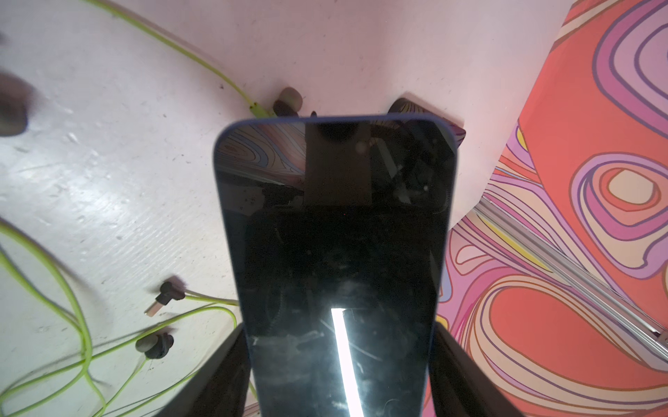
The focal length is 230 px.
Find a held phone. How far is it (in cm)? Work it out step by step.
Location: (340, 253)
Opposite edges: (231, 265), (442, 265)
Apparent size = 442 - 231 = 211 px
Actual size ≈ 7.3 cm
Distance = focal length * actual size / apparent size = 230 * 7.3 / 211 = 8.0 cm
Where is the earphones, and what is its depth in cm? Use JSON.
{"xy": [84, 332], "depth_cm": 12.3}
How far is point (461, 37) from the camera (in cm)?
17.8
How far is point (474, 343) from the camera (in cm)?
55.4
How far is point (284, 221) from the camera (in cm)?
7.8
